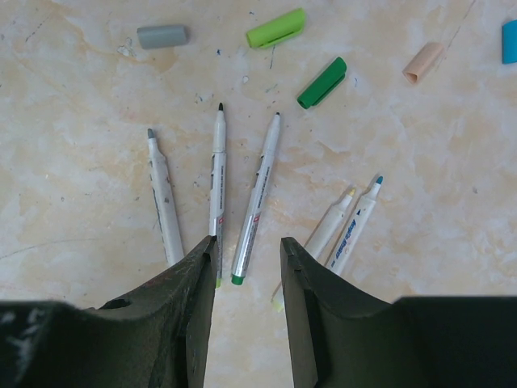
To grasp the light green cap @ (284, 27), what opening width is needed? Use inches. about 0.6 inches
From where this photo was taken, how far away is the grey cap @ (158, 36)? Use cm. about 20.5 centimetres
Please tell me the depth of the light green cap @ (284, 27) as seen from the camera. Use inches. about 8.5 inches
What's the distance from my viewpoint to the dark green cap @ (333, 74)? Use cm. about 22.5 centimetres
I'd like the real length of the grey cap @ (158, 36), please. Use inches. about 1.2 inches
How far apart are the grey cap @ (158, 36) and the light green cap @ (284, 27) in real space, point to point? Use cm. about 8.4 centimetres
